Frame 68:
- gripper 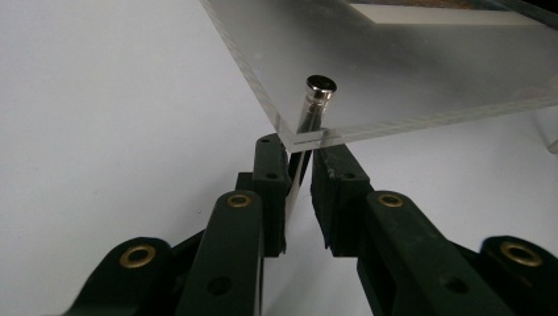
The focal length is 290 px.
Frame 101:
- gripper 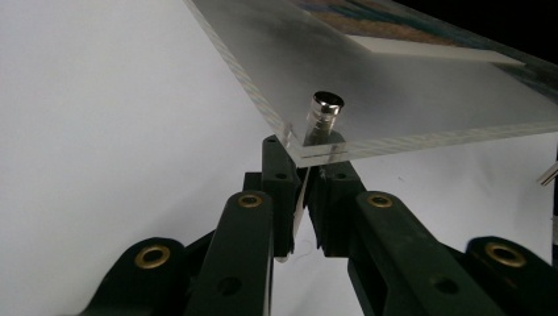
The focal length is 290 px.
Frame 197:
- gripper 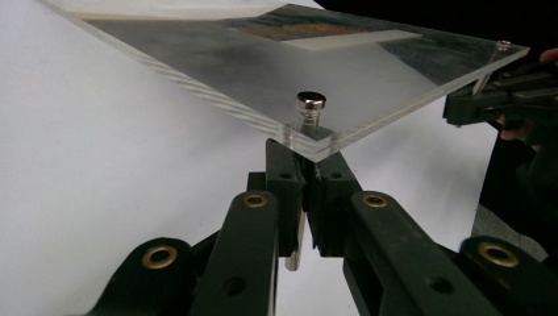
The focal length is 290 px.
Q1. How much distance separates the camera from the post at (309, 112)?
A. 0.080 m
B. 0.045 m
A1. A

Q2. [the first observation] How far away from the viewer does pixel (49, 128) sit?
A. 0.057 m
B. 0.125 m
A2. B

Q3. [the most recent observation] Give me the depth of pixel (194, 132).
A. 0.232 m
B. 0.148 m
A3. A

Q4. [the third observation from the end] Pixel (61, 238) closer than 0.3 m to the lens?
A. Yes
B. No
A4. A

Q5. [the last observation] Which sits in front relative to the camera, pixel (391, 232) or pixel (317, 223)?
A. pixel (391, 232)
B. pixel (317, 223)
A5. A

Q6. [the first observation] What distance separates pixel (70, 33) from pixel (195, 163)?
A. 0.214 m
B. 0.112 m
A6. B

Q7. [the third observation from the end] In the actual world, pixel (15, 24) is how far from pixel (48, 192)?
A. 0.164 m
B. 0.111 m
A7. B

